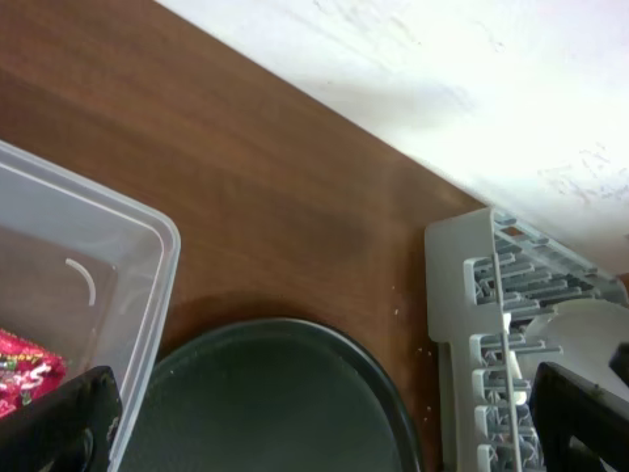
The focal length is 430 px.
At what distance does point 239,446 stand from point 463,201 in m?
0.52

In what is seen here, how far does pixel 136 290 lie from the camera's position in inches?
11.63

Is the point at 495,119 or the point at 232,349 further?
the point at 495,119

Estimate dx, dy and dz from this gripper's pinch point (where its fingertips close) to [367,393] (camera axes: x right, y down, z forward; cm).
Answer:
(5.5, 13.5, 35.8)

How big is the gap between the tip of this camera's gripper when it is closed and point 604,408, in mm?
54

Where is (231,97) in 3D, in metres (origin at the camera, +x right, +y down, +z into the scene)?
(-0.088, -0.146, 0.454)

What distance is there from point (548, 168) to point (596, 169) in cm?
7.0

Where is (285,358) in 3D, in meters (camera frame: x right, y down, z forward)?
(-0.028, 0.116, 0.404)

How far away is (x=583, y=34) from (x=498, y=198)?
34.0 cm

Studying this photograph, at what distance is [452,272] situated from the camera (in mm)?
550

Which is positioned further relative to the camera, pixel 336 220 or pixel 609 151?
pixel 609 151

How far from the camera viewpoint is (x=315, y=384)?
1.368ft

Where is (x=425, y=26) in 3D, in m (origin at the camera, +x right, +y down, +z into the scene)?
(0.113, -0.213, 0.427)

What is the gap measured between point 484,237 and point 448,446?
0.833 feet

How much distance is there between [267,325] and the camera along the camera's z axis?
1.293ft

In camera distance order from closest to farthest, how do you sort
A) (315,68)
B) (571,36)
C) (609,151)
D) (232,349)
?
(232,349)
(571,36)
(315,68)
(609,151)

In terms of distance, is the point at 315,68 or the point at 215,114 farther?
the point at 315,68

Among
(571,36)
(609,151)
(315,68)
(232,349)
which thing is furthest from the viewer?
(609,151)

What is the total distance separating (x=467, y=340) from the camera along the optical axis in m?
0.51

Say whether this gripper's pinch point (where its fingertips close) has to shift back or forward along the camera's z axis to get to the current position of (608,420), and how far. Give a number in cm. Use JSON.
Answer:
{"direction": "back", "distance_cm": 2.6}

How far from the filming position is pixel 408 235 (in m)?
0.58

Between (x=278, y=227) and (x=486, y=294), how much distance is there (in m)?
0.27

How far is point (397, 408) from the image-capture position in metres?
0.46

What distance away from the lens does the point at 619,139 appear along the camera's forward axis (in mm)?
550

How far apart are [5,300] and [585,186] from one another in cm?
74.7

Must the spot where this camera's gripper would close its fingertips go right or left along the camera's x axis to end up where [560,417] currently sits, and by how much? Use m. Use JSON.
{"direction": "right", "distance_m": 0.047}

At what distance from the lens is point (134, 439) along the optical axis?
0.31m
